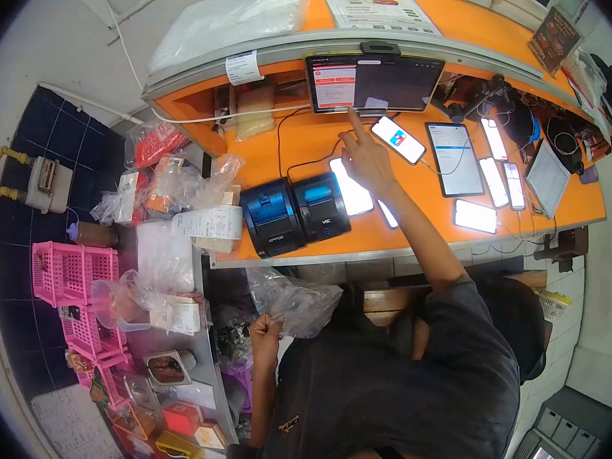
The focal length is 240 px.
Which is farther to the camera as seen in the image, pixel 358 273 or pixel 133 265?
pixel 358 273

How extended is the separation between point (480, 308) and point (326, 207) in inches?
15.15

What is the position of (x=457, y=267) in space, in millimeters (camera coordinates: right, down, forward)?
(262, 67, 343)

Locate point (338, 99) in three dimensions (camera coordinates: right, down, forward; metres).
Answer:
(0.063, -0.256, 0.412)

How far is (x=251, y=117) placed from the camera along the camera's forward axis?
0.642 meters

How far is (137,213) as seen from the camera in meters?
0.640

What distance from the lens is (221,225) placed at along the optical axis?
1.714 feet

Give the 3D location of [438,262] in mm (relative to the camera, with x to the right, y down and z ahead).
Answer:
(226, 57, 354)

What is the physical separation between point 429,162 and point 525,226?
42.4cm

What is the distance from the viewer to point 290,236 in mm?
543

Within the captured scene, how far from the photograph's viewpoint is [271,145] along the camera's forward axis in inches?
25.40

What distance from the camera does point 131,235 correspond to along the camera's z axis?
2.359ft

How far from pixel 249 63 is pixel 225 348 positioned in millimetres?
1018

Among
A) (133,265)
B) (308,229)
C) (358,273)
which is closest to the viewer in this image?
(308,229)

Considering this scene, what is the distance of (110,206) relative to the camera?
0.577 meters

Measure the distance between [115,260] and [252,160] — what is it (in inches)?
25.73

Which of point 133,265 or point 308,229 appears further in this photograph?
point 133,265

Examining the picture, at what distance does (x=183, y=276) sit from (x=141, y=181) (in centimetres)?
36.3

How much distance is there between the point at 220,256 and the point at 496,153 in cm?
94.2

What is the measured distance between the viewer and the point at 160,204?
598mm

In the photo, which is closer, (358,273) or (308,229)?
(308,229)

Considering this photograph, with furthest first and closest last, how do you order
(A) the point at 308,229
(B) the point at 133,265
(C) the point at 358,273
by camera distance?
1. (C) the point at 358,273
2. (B) the point at 133,265
3. (A) the point at 308,229

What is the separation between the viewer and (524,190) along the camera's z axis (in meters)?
0.540
